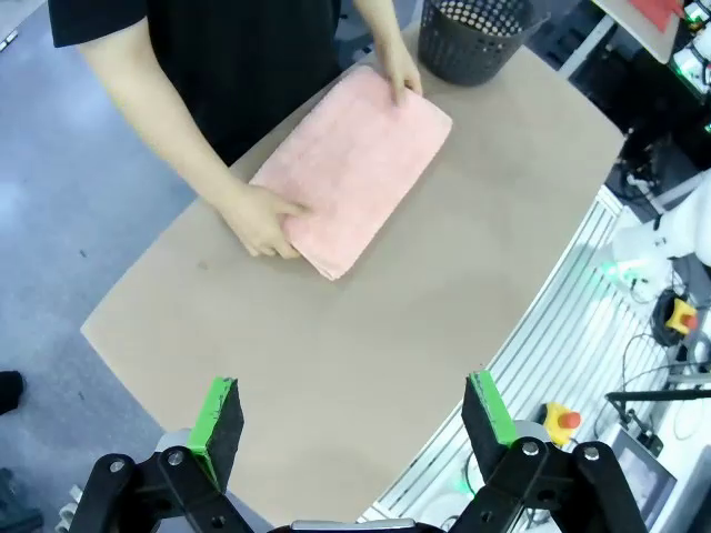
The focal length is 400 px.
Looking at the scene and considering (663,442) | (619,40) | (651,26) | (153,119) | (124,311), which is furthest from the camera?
(619,40)

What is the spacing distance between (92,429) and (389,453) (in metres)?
1.424

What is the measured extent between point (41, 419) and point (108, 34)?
68.71 inches

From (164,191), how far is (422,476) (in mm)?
1524

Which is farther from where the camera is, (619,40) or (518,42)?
(619,40)

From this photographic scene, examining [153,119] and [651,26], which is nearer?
[153,119]

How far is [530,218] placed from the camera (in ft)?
2.525

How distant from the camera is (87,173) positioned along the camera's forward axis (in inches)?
63.39

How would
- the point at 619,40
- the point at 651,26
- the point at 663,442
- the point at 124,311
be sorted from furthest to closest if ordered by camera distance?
1. the point at 619,40
2. the point at 651,26
3. the point at 663,442
4. the point at 124,311

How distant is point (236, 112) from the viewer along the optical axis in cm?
70.2

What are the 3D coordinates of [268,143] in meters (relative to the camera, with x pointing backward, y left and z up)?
(-0.748, 0.166, 0.252)

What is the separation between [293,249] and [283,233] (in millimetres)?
32

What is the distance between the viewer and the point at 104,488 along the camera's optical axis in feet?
0.277

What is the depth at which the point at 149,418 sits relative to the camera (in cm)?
142.0

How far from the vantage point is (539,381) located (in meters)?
0.841

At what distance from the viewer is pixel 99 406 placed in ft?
4.591

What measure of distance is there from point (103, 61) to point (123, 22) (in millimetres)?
60

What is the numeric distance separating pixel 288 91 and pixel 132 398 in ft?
4.458

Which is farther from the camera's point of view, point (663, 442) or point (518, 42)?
point (663, 442)

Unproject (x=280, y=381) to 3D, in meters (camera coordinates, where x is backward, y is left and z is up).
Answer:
(-0.652, 0.122, -0.181)

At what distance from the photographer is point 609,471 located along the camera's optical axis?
0.286ft

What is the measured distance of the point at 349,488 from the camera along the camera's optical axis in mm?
622

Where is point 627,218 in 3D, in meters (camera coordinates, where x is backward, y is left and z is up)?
(-0.956, -0.775, 0.156)
